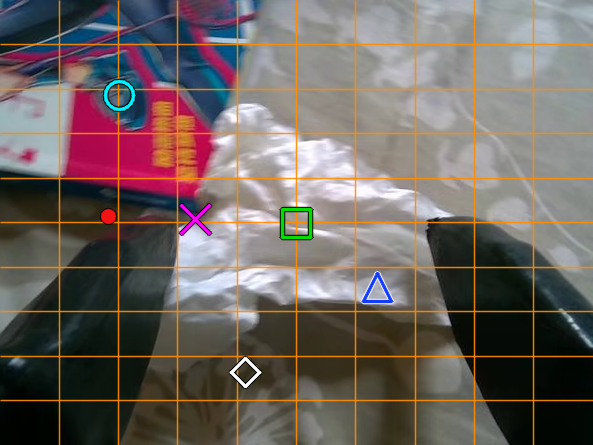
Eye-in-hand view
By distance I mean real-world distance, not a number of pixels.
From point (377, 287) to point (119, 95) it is 0.117 metres.
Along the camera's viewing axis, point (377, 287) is 0.108 metres out.
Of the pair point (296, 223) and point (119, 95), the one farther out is point (119, 95).
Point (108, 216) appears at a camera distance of 0.139 metres.
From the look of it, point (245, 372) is 0.125 metres from the camera.
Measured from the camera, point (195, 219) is 0.128 metres away.
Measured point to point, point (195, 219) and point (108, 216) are 0.038 metres apart.
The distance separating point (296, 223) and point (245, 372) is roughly 0.055 metres.
